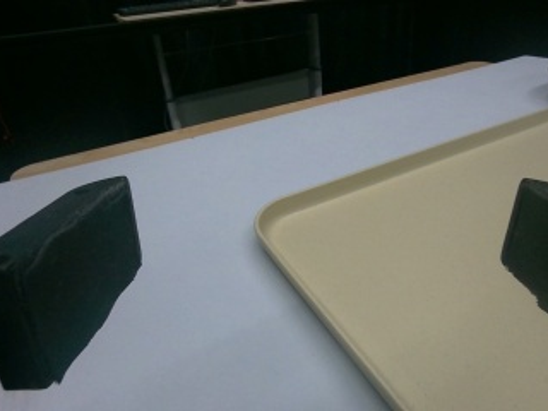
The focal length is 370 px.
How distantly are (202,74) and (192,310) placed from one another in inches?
69.44

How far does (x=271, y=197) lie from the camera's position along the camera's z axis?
0.997ft

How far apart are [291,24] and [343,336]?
193.0cm

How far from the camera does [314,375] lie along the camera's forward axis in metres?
0.166

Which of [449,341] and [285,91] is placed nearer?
[449,341]

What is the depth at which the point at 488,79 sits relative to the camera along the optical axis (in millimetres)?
528

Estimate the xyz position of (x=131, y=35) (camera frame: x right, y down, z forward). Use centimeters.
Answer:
(-40.0, -47.9, 106.6)

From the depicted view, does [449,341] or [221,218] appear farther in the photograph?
[221,218]

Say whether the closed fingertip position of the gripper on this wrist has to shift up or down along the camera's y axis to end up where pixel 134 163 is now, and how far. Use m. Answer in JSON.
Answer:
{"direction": "up", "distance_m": 0.038}

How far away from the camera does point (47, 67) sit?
163.4 cm

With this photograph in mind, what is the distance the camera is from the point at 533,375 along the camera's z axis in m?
0.150

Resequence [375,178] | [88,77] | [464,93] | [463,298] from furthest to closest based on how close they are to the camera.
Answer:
[88,77] > [464,93] > [375,178] > [463,298]

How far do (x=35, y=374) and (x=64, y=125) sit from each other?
1941 millimetres

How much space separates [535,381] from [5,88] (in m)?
2.013

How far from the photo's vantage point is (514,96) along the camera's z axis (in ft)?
1.492

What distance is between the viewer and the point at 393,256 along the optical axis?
224mm

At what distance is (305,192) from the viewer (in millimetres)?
277

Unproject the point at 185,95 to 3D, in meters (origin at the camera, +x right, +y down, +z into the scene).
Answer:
(-0.423, -0.534, 1.824)

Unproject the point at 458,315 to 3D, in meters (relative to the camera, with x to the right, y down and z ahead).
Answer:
(0.093, 0.056, 0.181)

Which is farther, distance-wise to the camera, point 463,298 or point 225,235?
point 225,235

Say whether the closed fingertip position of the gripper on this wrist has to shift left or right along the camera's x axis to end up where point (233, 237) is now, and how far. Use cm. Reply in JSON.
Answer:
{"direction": "left", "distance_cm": 3.9}

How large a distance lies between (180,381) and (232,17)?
1.209 m

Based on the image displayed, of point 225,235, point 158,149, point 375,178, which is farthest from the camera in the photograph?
point 158,149

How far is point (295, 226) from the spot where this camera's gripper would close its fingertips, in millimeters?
153

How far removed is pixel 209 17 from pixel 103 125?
2.935 ft

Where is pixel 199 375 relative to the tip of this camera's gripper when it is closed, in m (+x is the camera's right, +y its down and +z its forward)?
(-0.045, 0.083, 0.065)

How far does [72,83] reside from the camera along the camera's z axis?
167.9cm
